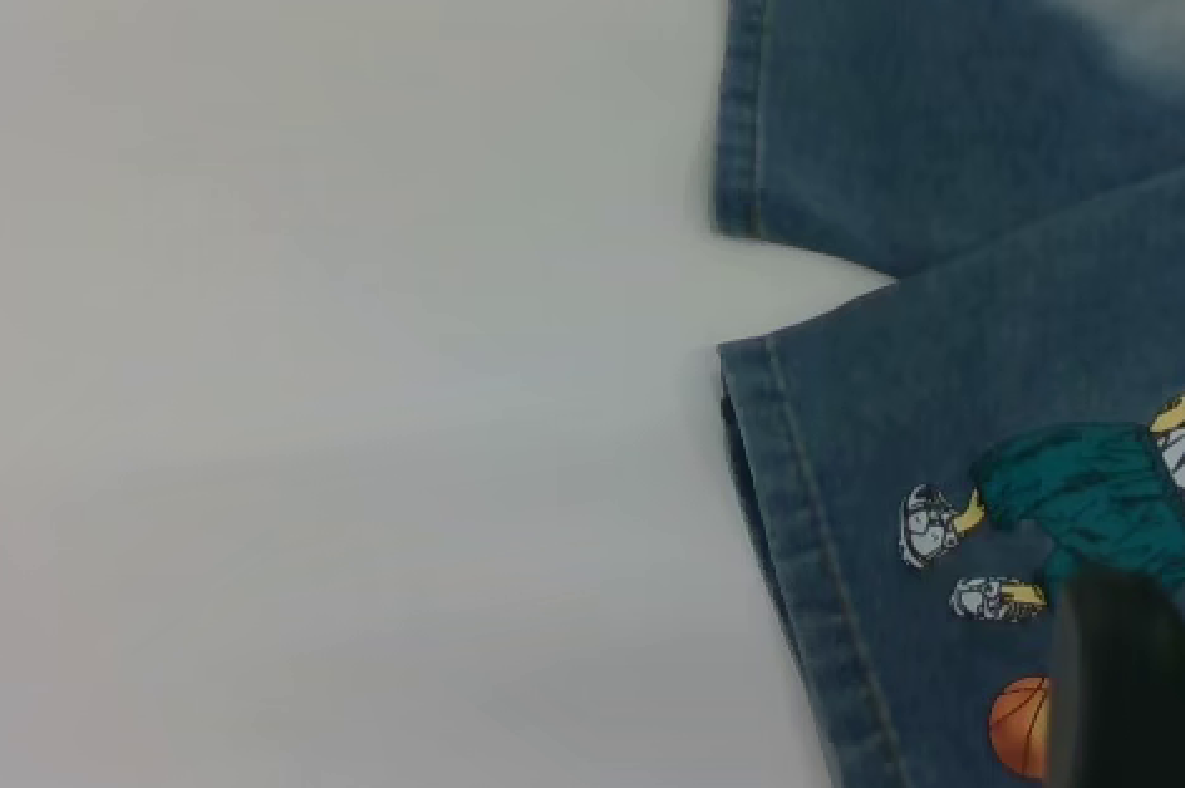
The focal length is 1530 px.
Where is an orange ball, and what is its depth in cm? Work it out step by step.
Position in the image: (1020, 716)
Opposite edges: (1019, 681), (1019, 774)
Apparent size = 774 - 681 = 93 px
Actual size ≈ 2.6 cm
Depth = focal length × actual size / apparent size = 1530 × 2.6 / 93 = 42.8 cm
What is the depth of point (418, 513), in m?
0.477
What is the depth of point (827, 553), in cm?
47.4
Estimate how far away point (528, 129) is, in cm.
57.0
